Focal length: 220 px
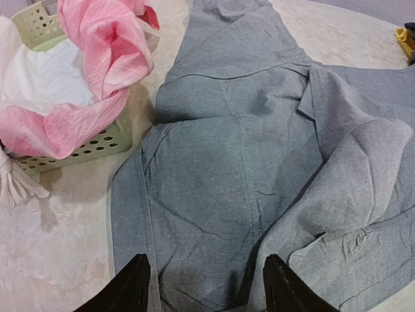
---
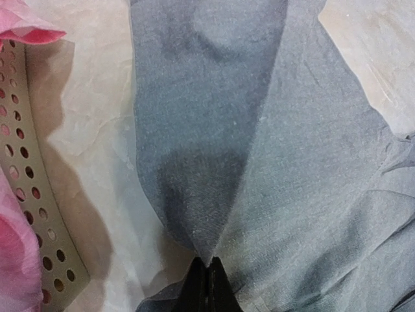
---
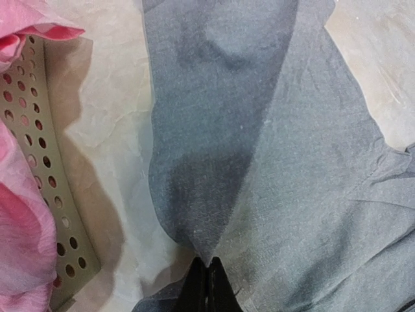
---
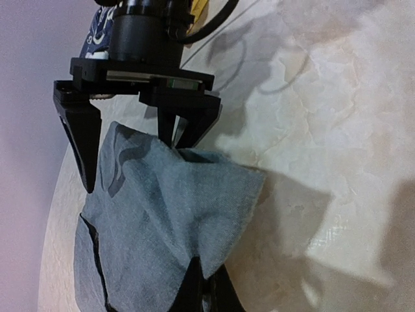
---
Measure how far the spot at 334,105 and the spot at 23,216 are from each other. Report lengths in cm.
64.8 centimeters
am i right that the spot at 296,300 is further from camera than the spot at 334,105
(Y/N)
N
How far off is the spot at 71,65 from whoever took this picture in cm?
13.5 centimeters
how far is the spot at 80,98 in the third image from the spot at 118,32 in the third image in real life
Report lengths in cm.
6.4 centimeters
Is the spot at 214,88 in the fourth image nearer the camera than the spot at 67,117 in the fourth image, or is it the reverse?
the spot at 67,117 in the fourth image
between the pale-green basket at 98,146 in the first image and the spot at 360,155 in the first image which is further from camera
the pale-green basket at 98,146 in the first image
